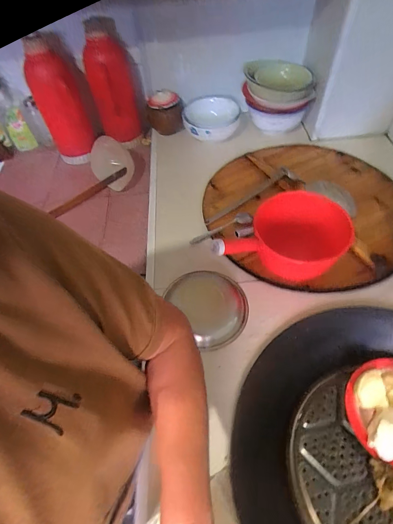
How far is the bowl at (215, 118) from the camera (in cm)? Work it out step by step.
Edges: (182, 118), (240, 118)
Physical size across the line of sight ≈ 19.2 cm
Apparent size = 240 - 182 = 58 px
Focal length ≈ 300 px
Distance = focal length × physical size / apparent size = 300 × 19.2 / 58 = 99.3 cm
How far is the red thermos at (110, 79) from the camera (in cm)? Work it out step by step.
Edges: (92, 16), (133, 141)
Physical size across the line of sight ≈ 42.6 cm
Apparent size = √((133 - 92)² + (141 - 16)²) = 132 px
Distance = focal length × physical size / apparent size = 300 × 42.6 / 132 = 96.8 cm
